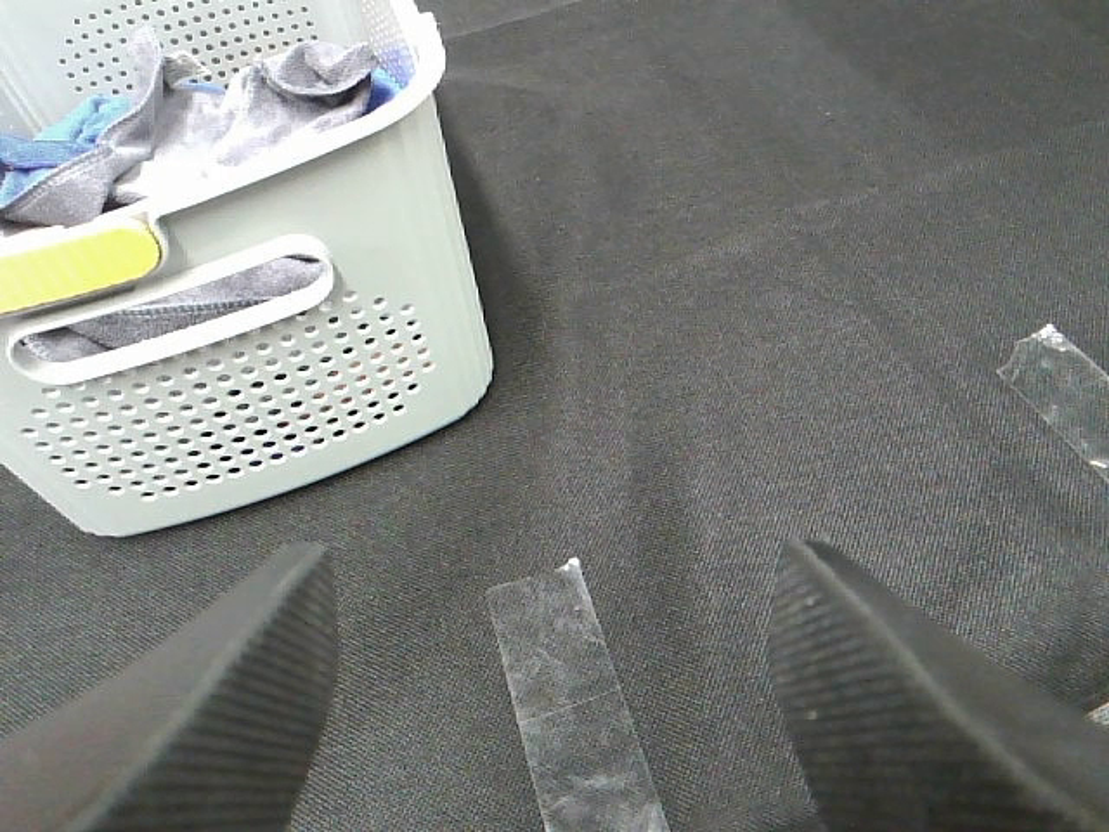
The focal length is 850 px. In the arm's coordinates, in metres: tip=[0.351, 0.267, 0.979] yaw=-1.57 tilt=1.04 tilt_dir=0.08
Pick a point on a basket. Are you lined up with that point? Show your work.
Basket: pixel (314, 383)
Spot straight below the gripper: below the image
Gap right in the image ≈ -0.129 m
Gap up in the image ≈ 0.189 m
Image right, in the arm's axes = (cos(yaw), sin(yaw)) = (cos(-1.57), sin(-1.57)) = (0.001, -1.000)
Image up, in the arm's axes = (-sin(yaw), cos(yaw)) = (1.000, 0.001)
Move = gap right · image right + gap up · image up = -0.129 · (0.001, -1.000) + 0.189 · (1.000, 0.001) = (0.189, 0.129) m
New position = tip + move = (0.351, 0.267) + (0.189, 0.129) = (0.540, 0.396) m
Distance to move = √(0.189² + 0.129²) = 0.229 m
Lined up (within 0.02 m)? 0.229 ≥ 0.02, so no
